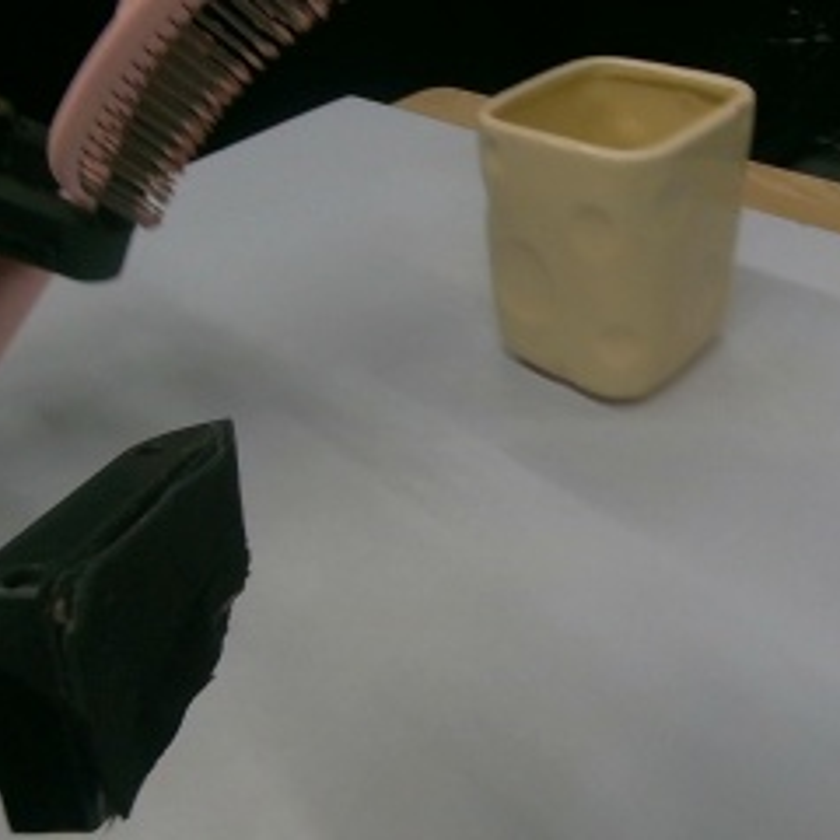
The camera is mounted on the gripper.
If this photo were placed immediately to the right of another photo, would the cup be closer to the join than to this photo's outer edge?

no

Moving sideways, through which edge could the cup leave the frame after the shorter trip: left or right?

right

